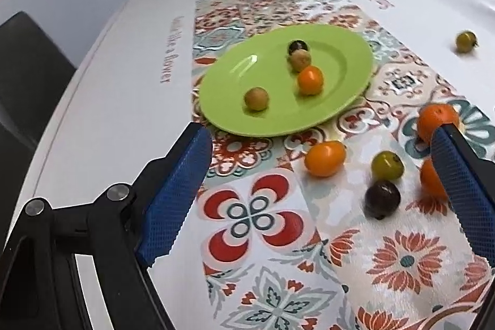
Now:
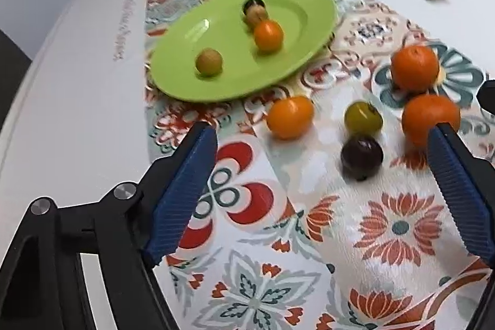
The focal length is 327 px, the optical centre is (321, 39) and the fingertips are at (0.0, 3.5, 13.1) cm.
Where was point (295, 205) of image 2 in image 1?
[321, 234]
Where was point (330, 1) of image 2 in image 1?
[368, 50]
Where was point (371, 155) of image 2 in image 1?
[390, 198]
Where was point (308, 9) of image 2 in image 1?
[348, 56]
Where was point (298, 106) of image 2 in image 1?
[333, 150]
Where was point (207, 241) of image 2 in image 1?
[242, 257]
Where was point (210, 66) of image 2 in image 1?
[257, 103]
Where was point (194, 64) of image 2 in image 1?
[242, 99]
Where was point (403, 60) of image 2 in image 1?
[428, 117]
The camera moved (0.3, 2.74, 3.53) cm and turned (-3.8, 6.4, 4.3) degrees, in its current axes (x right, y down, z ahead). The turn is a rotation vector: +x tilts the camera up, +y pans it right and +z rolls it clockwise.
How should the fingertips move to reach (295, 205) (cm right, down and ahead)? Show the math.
In image 1: (321, 234)
Lens distortion: too large to triangulate
Depth ≈ 19.5 cm
Right of the camera ≈ -1.7 cm
Down from the camera ≈ 10.9 cm
From the fingertips = (right, down, depth) - fingertips = (-1.7, 10.9, 19.5) - (0.0, 3.5, 13.1) = (-1.7, 7.4, 6.4) cm
Would the fingertips close on that exact spot? no
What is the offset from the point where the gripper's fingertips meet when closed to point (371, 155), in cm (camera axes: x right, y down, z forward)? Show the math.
In image 1: (390, 198)
Lens distortion: too large to triangulate
Depth ≈ 19.7 cm
Right of the camera ≈ 3.2 cm
Down from the camera ≈ 7.4 cm
From the fingertips = (right, down, depth) - fingertips = (3.2, 7.4, 19.7) - (0.0, 3.5, 13.1) = (3.2, 3.9, 6.6) cm
Would the fingertips close on that exact spot? no
